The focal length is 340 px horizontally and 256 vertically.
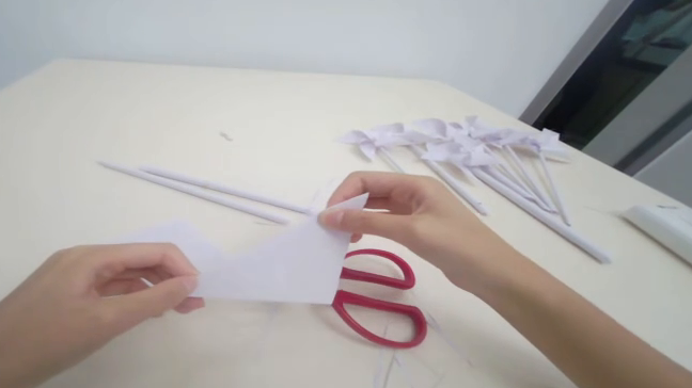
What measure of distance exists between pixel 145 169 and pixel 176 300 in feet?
0.924

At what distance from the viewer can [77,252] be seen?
142 millimetres

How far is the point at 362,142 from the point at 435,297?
0.314 metres

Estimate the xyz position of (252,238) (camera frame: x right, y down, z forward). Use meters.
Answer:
(-0.085, 0.054, 0.297)

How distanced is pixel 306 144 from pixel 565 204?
1.155 feet

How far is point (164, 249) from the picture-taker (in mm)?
168

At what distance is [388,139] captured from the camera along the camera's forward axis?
0.532m

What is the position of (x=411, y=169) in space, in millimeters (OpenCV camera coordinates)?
(87, -45, 489)

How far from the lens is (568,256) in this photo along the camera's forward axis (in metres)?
0.379

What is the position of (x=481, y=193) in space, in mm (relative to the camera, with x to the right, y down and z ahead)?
(166, 0, 456)

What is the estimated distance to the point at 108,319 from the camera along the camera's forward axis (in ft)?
0.409

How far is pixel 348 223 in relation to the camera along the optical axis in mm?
194

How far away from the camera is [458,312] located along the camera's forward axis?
0.916 feet

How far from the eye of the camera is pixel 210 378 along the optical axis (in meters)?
0.193

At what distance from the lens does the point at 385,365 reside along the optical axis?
0.227m
